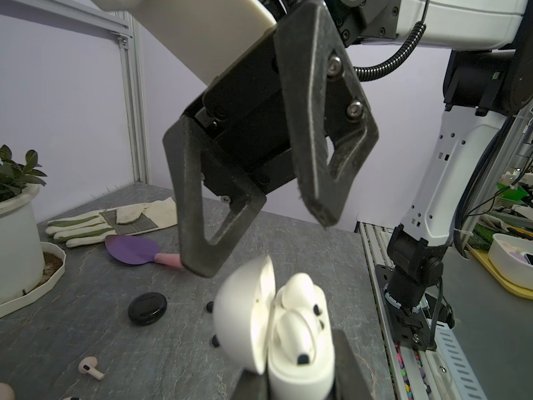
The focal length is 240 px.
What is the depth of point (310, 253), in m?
0.571
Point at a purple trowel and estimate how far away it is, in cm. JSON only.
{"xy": [130, 249], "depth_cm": 45.8}
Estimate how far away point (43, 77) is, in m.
0.487
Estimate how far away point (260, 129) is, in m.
0.139
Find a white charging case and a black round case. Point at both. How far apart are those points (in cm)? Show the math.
White charging case: at (301, 384), depth ≈ 6.4 cm
Black round case: at (147, 308), depth ≈ 34.5 cm
Offset in the image plane ≈ 23.3 cm
Depth offset = 34.5 - 6.4 = 28.1 cm
Distance = √(offset in the image plane² + depth offset²) = √(23.3² + 28.1²) = 36.5 cm
